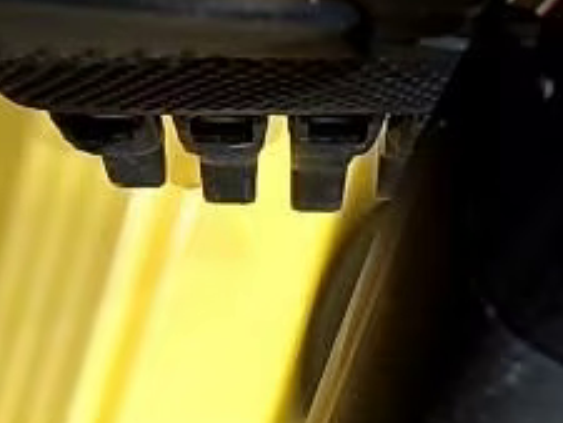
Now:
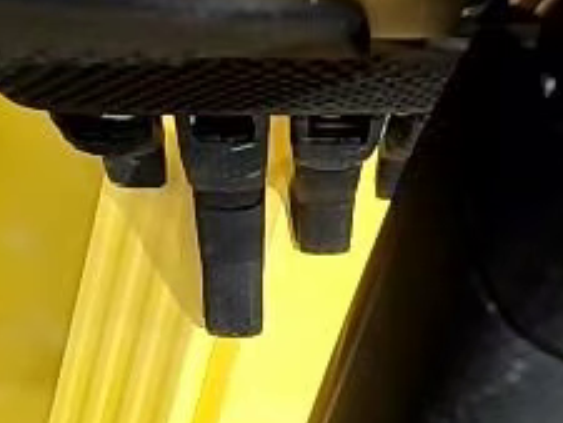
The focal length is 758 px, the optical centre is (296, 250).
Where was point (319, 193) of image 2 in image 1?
on the gripper
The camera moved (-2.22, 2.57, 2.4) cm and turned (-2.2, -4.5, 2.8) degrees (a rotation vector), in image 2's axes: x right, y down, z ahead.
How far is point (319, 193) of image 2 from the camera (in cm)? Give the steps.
Same point in image 1: it moves with the camera, so can't triangulate
Depth ≈ 15.2 cm
